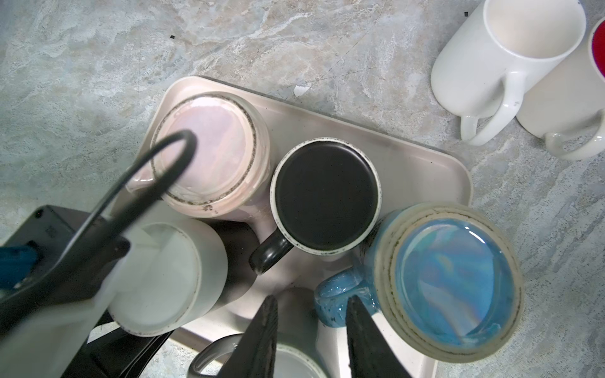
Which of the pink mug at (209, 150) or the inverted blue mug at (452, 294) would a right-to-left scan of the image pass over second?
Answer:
The pink mug.
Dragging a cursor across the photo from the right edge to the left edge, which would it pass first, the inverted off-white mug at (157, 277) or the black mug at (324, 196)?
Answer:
The black mug.
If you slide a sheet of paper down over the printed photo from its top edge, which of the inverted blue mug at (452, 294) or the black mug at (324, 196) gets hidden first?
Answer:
The black mug.
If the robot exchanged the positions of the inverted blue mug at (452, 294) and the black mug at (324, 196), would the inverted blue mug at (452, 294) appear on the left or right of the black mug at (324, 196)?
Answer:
Left.
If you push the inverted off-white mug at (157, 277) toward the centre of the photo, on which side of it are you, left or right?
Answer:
Left.
